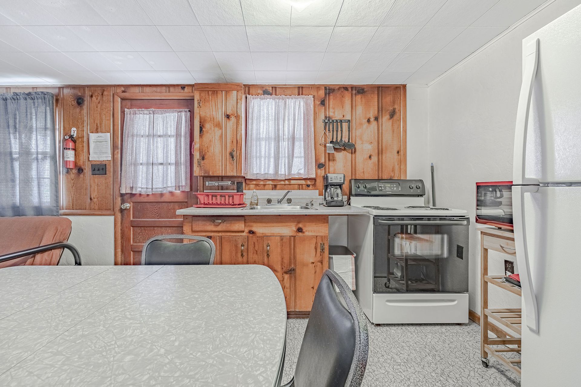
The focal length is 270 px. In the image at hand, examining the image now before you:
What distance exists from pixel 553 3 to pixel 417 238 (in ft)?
5.63

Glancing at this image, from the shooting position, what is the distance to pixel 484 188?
167cm

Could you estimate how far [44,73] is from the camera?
2.68m

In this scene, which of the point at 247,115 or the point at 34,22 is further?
the point at 247,115

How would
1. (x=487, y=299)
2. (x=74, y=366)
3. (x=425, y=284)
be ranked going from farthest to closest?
(x=425, y=284) > (x=487, y=299) > (x=74, y=366)

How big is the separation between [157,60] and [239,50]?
801 millimetres

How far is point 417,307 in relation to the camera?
2.16 m

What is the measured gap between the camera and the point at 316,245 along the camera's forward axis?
231 centimetres

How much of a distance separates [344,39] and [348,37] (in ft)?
0.11

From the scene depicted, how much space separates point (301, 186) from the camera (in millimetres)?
2986

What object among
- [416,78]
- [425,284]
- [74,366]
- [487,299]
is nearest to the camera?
[74,366]

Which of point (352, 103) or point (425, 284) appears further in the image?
point (352, 103)

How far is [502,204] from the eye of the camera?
153 cm

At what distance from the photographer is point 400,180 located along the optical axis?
9.13 ft

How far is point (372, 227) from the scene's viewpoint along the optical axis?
2.17 m

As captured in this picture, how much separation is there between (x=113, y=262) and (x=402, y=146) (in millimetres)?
3492

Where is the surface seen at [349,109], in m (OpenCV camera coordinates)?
(0.66, -0.94, 2.99)

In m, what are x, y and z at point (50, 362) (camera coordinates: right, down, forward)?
(-0.48, 0.34, 0.53)

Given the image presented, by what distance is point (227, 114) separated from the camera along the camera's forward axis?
272 cm

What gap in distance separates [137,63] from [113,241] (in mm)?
1900

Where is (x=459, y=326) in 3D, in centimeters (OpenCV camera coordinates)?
(138, 109, 217)

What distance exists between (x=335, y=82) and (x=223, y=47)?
125 cm

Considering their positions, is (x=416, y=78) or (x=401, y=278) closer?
(x=401, y=278)
